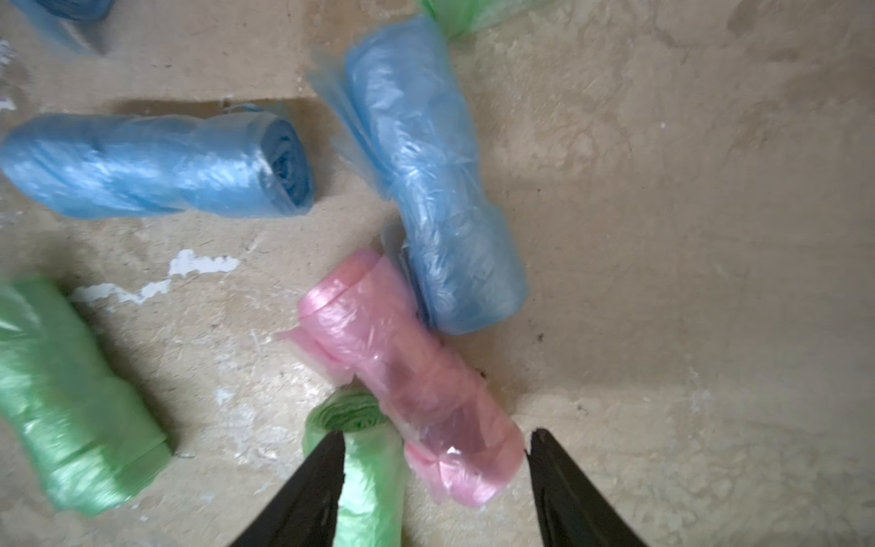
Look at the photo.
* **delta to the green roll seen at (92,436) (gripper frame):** 14.8 cm to the left; 2.9 cm down; 2.4 cm forward
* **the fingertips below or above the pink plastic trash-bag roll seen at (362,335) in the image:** below
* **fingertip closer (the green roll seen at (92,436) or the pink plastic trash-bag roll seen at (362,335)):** the pink plastic trash-bag roll
